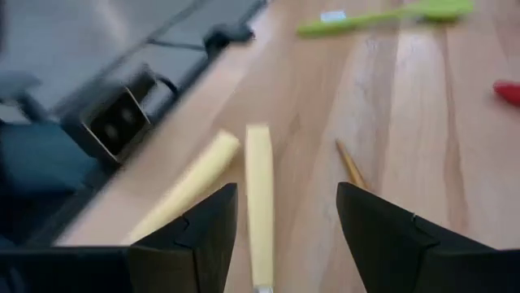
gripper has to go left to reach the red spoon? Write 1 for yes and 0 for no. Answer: 0
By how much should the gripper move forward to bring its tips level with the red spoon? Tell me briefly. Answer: Approximately 11.5cm.
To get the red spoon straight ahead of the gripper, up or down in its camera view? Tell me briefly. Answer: Should be up.
